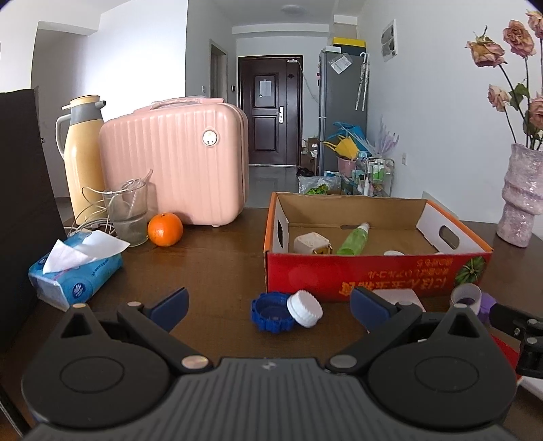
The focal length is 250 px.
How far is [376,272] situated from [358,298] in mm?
172

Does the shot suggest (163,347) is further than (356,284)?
No

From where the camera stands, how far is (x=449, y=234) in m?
0.38

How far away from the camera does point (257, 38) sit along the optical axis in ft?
12.14

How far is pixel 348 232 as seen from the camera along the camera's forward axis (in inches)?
18.65

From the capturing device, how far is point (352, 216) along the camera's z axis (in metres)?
0.48

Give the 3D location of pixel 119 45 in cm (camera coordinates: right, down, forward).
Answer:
(-180.1, -216.6, 205.6)

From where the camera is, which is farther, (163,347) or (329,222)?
(329,222)

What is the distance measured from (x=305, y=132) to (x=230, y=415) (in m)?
4.77

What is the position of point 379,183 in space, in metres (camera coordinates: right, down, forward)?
(0.852, -0.335, 1.840)

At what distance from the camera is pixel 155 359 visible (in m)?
0.06

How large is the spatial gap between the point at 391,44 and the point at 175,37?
2.15 m

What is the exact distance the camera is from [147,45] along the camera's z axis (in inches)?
81.43

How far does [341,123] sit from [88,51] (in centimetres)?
341.4

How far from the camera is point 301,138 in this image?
4475 mm

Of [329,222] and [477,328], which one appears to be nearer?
[477,328]

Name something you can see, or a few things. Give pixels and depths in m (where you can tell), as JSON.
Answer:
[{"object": "white disc", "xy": [393, 253]}, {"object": "blue cap", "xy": [269, 312], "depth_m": 0.267}, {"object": "yellow thermos", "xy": [82, 153], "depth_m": 0.442}, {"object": "green spray bottle", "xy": [353, 238], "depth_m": 0.394}, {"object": "cream cube", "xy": [312, 244], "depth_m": 0.366}, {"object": "white ribbed cap", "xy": [306, 308], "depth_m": 0.250}]

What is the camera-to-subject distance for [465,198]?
3.011 feet
